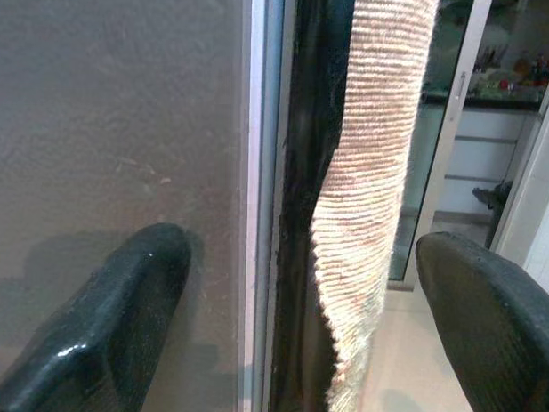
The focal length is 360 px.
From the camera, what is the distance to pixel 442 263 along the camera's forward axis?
0.298 ft

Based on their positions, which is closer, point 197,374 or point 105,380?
point 105,380

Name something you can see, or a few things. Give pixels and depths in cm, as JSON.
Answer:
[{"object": "woven cloth", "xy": [368, 167], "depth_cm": 8.7}]

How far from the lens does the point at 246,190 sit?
97mm

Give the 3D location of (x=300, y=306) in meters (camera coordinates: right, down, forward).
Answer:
(0.007, 0.028, 0.102)

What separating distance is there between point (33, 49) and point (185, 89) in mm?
38

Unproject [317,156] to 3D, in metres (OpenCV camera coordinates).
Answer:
(0.010, -0.011, 0.084)

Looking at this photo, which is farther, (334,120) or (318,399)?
(318,399)

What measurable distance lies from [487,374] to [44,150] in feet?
0.385

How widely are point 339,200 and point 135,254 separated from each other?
1.96 inches

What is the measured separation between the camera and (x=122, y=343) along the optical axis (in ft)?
0.207

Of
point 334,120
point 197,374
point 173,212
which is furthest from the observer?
point 197,374

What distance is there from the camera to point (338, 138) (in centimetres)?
8.2

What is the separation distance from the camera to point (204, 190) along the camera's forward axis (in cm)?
9.9

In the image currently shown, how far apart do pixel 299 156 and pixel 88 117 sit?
55mm

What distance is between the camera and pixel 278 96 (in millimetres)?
86

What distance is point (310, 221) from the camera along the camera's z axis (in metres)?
0.090

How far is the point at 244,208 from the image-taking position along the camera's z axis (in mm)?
100
